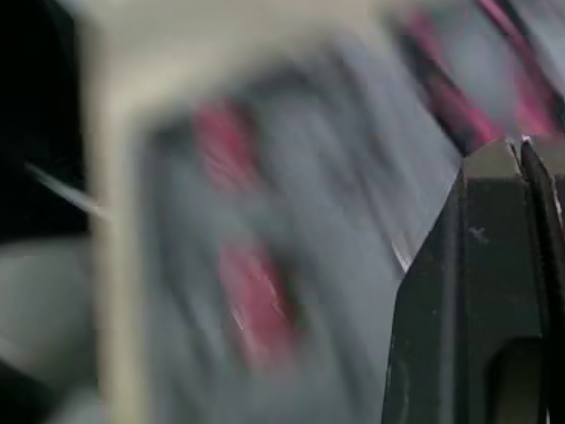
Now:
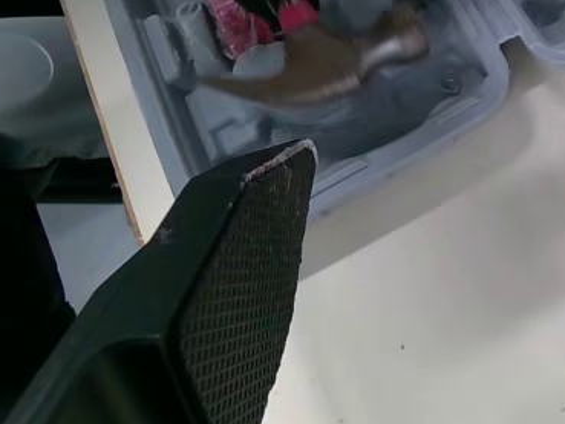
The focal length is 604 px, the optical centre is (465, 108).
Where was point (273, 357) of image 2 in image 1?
on the gripper
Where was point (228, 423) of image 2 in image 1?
on the gripper
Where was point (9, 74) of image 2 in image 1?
[50, 303]
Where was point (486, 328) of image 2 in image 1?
out of view
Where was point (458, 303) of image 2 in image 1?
out of view
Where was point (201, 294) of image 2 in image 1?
on the gripper
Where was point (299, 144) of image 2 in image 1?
on the gripper
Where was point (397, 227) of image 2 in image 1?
out of view
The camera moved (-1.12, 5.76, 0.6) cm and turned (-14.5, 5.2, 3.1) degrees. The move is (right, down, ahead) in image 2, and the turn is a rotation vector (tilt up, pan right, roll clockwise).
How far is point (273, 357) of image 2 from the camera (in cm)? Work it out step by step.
Same point in image 1: it moves with the camera, so can't triangulate
Depth ≈ 7.9 cm
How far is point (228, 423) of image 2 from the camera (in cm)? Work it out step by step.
Same point in image 1: it moves with the camera, so can't triangulate
Depth ≈ 6.5 cm
